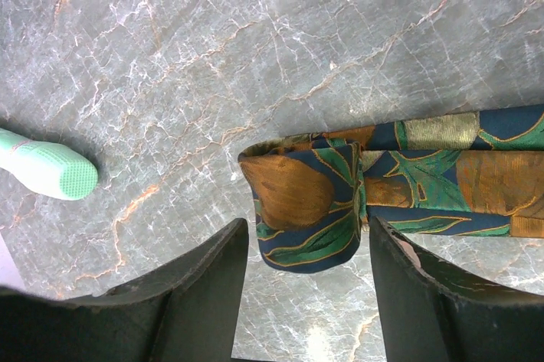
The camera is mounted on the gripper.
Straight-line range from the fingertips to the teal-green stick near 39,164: 9.8 inches.
